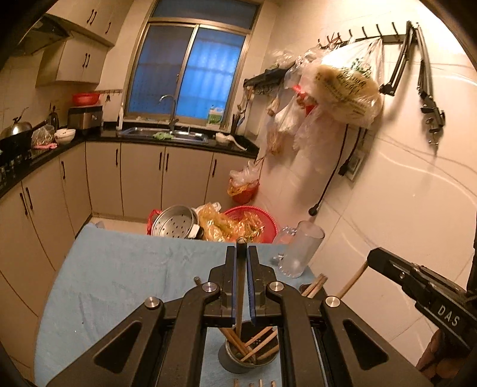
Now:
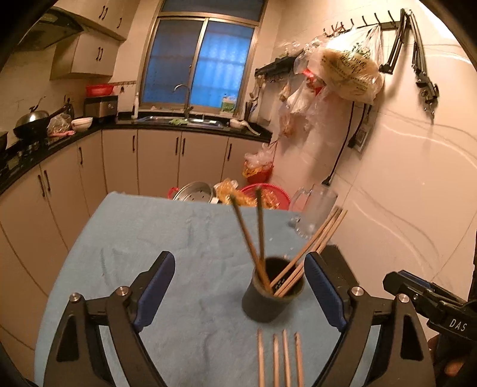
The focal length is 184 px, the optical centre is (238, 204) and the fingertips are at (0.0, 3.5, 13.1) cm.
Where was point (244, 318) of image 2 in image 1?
[221, 370]
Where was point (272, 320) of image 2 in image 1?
[249, 372]
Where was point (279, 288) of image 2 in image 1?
[254, 348]
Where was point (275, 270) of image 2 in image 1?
[249, 333]
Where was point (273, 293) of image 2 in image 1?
[249, 351]
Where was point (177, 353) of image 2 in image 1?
out of view
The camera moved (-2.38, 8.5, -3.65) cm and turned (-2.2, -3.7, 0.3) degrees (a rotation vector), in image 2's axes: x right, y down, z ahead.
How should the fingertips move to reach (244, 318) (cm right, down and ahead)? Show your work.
Same point in image 1: (221, 370)
Lens distortion: too large to triangulate
Depth ~ 27.0 cm
Right of the camera ~ 1.0 cm
Down from the camera ~ 19.5 cm
Offset = (right, down, depth) - fingertips = (1.0, 19.5, 27.0) - (0.0, 3.5, 13.1) = (1.0, 16.0, 13.9) cm
Between the fingers? no
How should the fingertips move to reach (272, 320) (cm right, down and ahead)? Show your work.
Same point in image 1: (249, 372)
Lens distortion: too large to triangulate
Depth ~ 27.1 cm
Right of the camera ~ 6.0 cm
Down from the camera ~ 20.4 cm
Offset = (right, down, depth) - fingertips = (6.0, 20.4, 27.1) - (0.0, 3.5, 13.1) = (6.0, 16.9, 14.0) cm
Between the fingers? no
